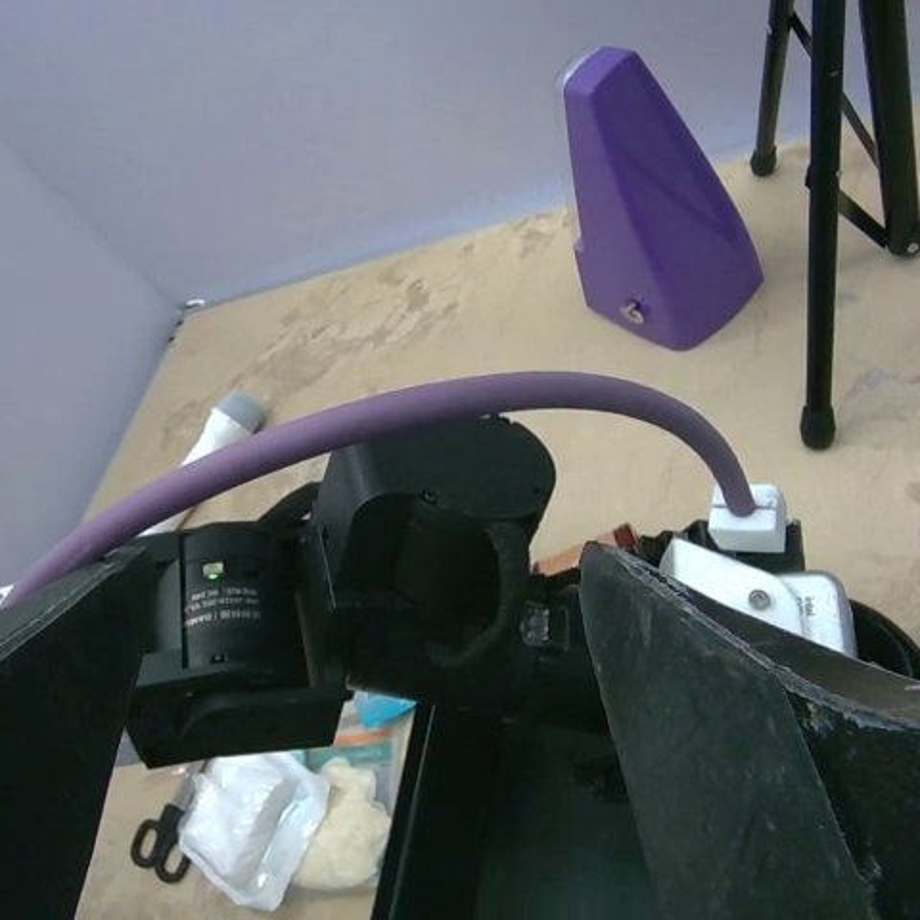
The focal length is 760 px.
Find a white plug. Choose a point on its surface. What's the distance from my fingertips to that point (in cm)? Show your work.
Where the fingertips would meet: pixel (360, 562), depth: about 14.9 cm
White plug: pixel (759, 531), depth: about 21.8 cm
Ahead = object depth - fingertip depth = 21.8 - 14.9 = 6.9 cm
Right of the fingertips: about 11.5 cm
Down from the fingertips: about 0.0 cm
Straight-line distance = sqrt(ahead^2 + right^2 + down^2) = sqrt(6.9^2 + 11.5^2 + 0.0^2) = 13.4 cm
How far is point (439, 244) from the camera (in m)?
0.781
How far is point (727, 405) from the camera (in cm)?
49.5
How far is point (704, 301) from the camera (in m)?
0.514
